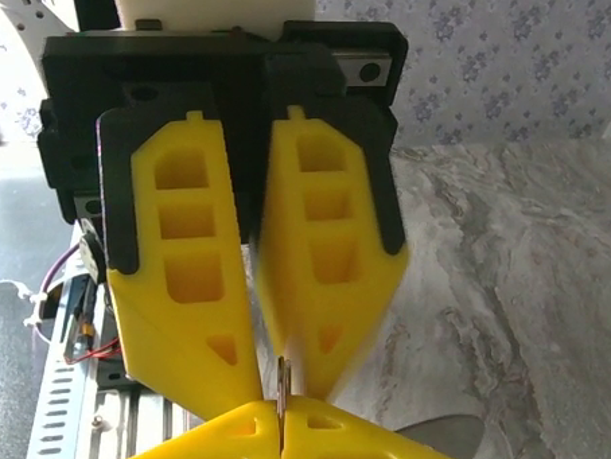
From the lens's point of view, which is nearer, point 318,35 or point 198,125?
point 198,125

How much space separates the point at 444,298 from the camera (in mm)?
574

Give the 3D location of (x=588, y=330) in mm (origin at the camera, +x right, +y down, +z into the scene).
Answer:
(291, 104, 555)

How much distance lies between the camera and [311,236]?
106 millimetres

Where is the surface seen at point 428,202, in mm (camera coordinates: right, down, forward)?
(159, -35, 692)

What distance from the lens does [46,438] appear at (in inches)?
16.84

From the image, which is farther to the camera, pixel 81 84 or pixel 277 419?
pixel 81 84

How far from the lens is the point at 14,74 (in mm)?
660

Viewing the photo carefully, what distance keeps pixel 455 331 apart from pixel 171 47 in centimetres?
48.0

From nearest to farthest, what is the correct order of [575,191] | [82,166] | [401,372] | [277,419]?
[277,419] < [82,166] < [401,372] < [575,191]

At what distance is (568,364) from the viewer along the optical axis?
1.718ft

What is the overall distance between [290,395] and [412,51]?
28.65 inches

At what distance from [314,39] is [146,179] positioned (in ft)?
0.218

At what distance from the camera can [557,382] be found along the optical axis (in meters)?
0.506

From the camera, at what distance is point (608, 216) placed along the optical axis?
0.697 meters

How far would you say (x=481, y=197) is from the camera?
0.709m

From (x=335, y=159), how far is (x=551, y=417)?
18.00 inches

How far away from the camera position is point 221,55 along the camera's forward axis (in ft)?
0.408

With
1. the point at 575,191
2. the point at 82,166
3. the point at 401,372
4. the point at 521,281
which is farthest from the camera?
the point at 575,191

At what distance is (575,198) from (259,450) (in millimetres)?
749

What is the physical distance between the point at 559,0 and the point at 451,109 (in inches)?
7.86

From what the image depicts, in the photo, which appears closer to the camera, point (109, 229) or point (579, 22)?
point (109, 229)

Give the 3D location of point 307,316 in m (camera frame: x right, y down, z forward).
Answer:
(0.000, 0.017, 0.100)
